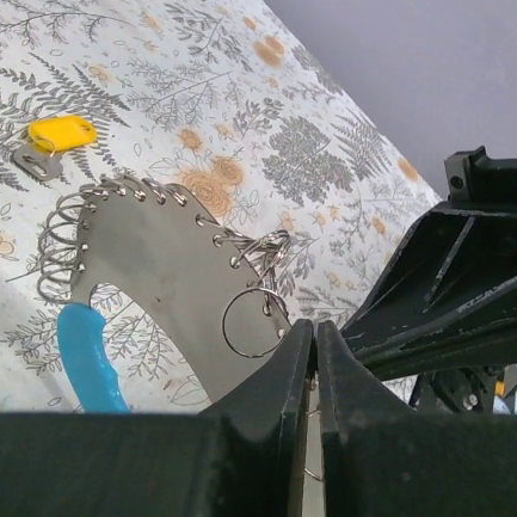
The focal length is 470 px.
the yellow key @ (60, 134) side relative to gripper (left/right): left
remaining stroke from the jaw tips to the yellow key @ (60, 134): 17.0 centimeters
